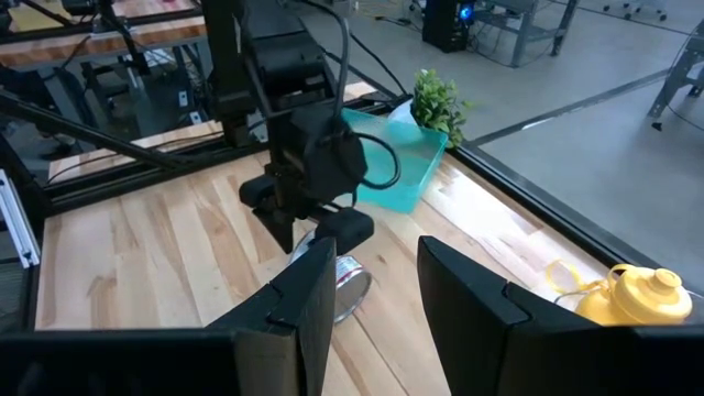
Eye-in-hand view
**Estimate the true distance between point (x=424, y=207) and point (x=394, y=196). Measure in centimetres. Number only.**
6.3

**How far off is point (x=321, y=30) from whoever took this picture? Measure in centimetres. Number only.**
379.1

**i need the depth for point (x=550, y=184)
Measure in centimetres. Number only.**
201.2

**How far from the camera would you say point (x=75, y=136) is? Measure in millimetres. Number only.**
566

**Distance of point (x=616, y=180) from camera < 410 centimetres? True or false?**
true

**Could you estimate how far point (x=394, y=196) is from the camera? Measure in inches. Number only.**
23.7

